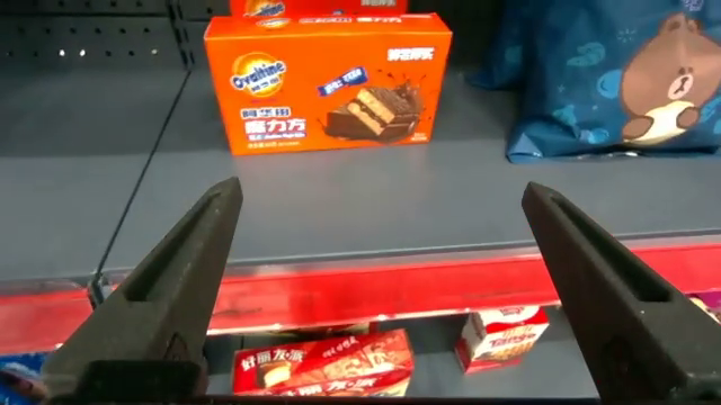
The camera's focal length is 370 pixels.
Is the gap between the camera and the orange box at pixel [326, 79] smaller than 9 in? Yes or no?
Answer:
no
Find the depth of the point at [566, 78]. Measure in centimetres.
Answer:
30.1
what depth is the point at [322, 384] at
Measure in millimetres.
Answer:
488
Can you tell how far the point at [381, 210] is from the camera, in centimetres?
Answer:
28.1
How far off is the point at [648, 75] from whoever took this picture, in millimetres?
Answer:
279
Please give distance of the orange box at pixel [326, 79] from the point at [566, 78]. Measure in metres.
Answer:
0.195
